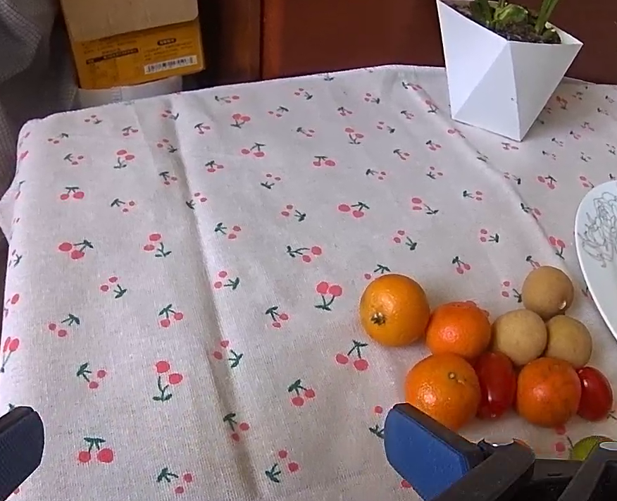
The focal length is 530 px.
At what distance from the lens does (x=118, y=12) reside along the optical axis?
1.382 feet

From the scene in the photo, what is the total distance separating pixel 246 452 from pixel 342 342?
2.65 inches

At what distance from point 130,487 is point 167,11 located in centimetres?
41.0

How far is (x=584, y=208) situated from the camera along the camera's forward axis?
0.990ft

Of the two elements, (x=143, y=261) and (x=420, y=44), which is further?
(x=420, y=44)

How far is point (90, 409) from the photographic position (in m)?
0.192

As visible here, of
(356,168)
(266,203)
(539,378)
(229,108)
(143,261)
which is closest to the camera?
(539,378)

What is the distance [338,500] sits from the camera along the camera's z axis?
0.180 m

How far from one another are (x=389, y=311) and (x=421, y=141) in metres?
0.179

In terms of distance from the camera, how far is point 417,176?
32.7 centimetres

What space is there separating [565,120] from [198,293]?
0.361 meters

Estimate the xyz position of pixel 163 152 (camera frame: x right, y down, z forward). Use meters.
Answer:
(-0.088, -0.061, 0.311)

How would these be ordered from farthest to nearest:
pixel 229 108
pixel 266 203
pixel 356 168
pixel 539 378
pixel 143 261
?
pixel 229 108, pixel 356 168, pixel 266 203, pixel 143 261, pixel 539 378

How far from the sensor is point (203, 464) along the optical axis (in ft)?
0.598

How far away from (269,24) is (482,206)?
0.654 ft

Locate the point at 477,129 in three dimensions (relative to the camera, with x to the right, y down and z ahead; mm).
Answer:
(132, -93, 385)

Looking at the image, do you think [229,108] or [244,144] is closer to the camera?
[244,144]

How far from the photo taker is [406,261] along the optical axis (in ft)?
0.897

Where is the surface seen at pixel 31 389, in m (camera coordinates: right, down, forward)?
(-0.113, 0.057, 0.190)

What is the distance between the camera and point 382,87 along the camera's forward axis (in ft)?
1.321

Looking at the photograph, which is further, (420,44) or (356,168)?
(420,44)

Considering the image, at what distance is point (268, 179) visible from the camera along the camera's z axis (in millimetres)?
306

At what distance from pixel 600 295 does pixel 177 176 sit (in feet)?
0.811
